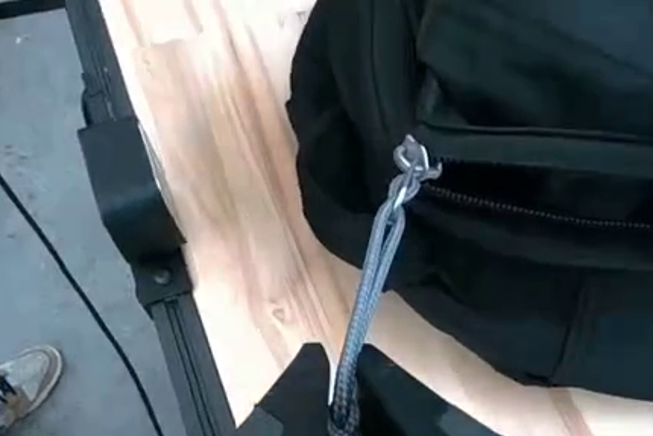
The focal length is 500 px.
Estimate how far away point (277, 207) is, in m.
0.266
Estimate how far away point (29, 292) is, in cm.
107.1
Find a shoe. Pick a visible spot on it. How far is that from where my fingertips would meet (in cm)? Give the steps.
Where the fingertips would meet: pixel (333, 361), depth ≈ 10.9 cm
Shoe: pixel (11, 379), depth ≈ 98.3 cm
Forward = object depth - fingertip depth = 98.3 - 10.9 = 87.4 cm
Right of the fingertips ≈ -56.0 cm
Down from the fingertips ≈ 18.6 cm
Total distance = √(forward² + right² + down²) = √(87.4² + (-56.0)² + 18.6²) = 105.5 cm
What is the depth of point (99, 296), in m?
1.065
